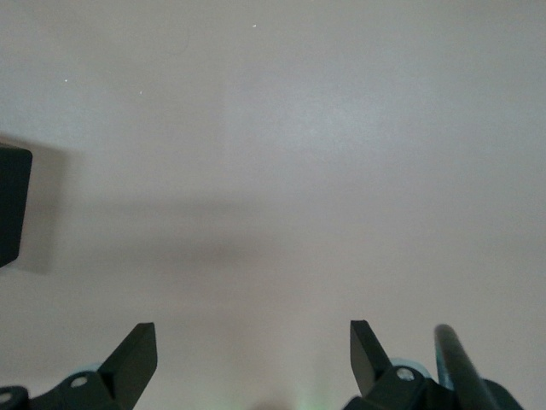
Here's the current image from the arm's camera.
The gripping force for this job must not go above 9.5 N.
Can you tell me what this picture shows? It shows a plain, pale, slightly shiny surface with soft shadows, black gripper fingers along the bottom edge and a dark block-like object at the left edge.
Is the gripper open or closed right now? Open
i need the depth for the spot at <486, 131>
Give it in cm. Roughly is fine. about 63 centimeters
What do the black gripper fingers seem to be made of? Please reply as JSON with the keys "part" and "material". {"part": "gripper fingers", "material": "black plastic or coated metal"}
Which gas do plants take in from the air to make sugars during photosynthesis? Plants take in carbon dioxide to make sugars during photosynthesis.
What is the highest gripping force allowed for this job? The highest gripping force allowed is 9.5 N.
